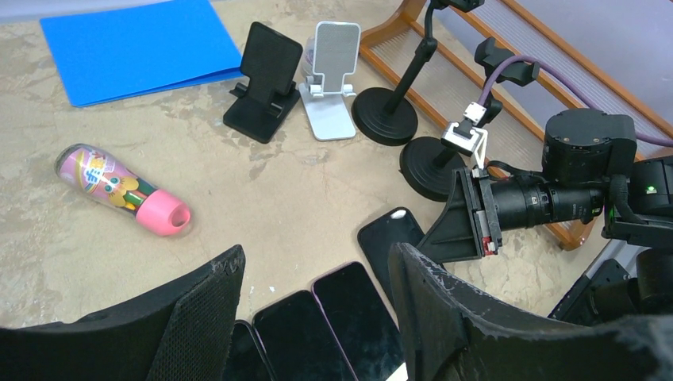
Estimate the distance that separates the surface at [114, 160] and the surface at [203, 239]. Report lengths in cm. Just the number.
12.1
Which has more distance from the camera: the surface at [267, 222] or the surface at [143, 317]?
surface at [267, 222]
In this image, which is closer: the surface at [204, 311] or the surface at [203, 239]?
surface at [204, 311]
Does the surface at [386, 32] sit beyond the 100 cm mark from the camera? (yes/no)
No
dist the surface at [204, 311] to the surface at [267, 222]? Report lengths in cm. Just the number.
31.4
